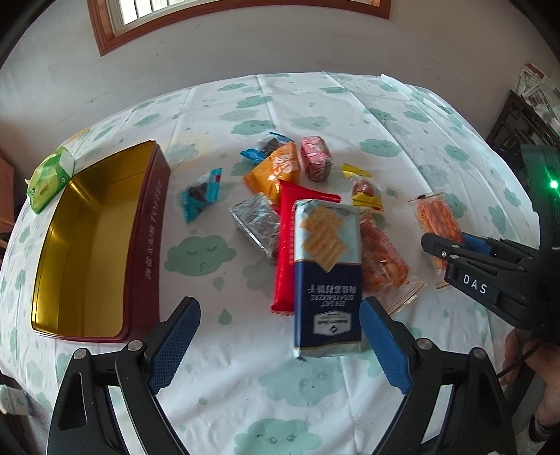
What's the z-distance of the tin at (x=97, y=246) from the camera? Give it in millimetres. about 208 millimetres
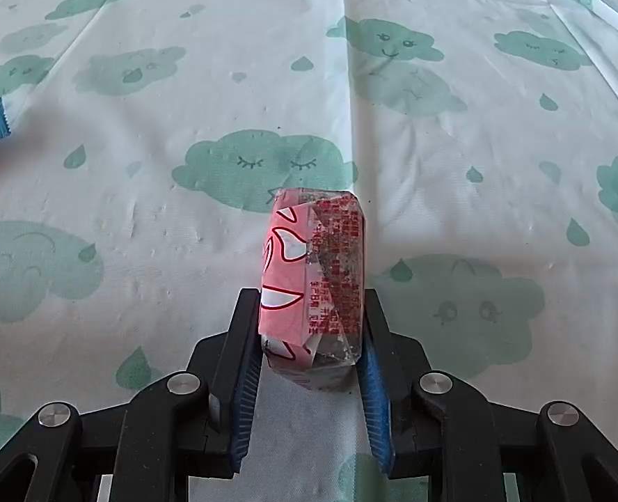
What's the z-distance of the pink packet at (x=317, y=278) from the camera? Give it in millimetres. about 105 millimetres
